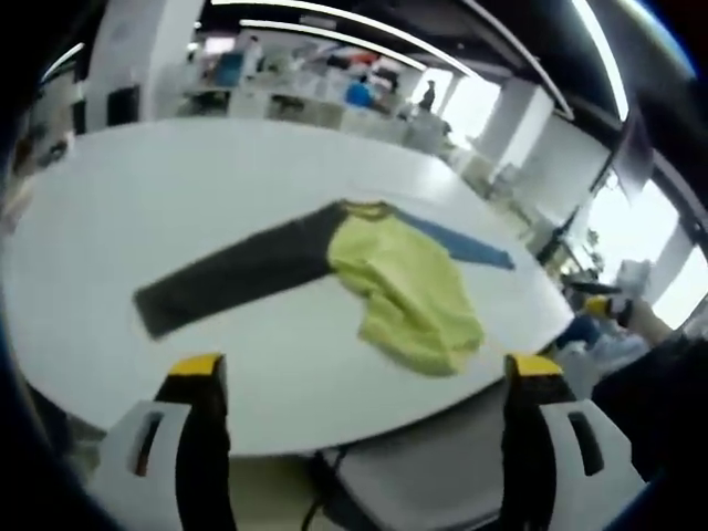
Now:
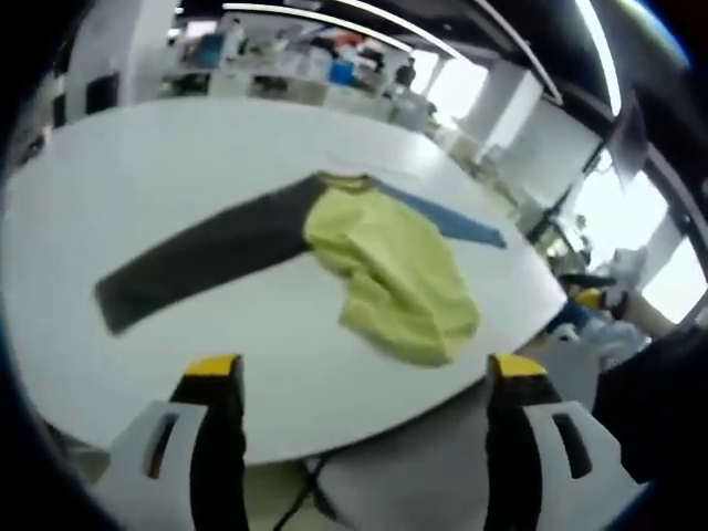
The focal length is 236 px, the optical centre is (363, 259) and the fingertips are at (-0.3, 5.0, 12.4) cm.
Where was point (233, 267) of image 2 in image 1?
[264, 285]
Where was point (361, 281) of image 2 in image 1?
[378, 301]
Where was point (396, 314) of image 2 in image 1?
[408, 331]
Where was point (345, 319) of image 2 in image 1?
[364, 334]
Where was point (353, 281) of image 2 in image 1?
[371, 301]
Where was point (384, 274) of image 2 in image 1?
[398, 296]
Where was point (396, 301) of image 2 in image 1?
[408, 319]
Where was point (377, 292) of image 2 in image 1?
[392, 311]
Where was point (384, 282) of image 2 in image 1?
[398, 302]
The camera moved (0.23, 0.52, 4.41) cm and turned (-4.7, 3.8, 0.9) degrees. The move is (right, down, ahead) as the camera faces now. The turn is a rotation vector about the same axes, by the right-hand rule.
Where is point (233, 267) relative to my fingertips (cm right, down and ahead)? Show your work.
Same point in image 1: (264, 285)
Lens distortion: too large to triangulate
Estimated depth ≈ 26.7 cm
Right of the camera ≈ -16.4 cm
Down from the camera ≈ 1.0 cm
Offset = (right, down, depth) - fingertips = (-16.4, 1.0, 26.7) - (-0.3, 5.0, 12.4) = (-16.1, -4.0, 14.3) cm
If I closed now, would that point be between the fingertips? no
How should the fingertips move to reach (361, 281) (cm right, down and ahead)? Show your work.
Same point in image 1: (378, 301)
Lens distortion: small
With the camera's turn undone = (378, 301) rotated by (4.7, -3.8, -0.9) degrees = (363, 281)
Disparity in x = 363 - 361 = 2 px, too small to triangulate
Estimated depth ≈ 31.7 cm
Right of the camera = (x - centre x) × depth / focal length = (361 - 363) × 31.7 / 236 = -0.3 cm
Down from the camera = (y - centre y) × depth / focal length = (281 - 259) × 31.7 / 236 = 3.0 cm
Offset = (right, down, depth) - fingertips = (-0.3, 3.0, 31.7) - (-0.3, 5.0, 12.4) = (0.0, -2.0, 19.3) cm
If I closed now, would that point be between the fingertips? no
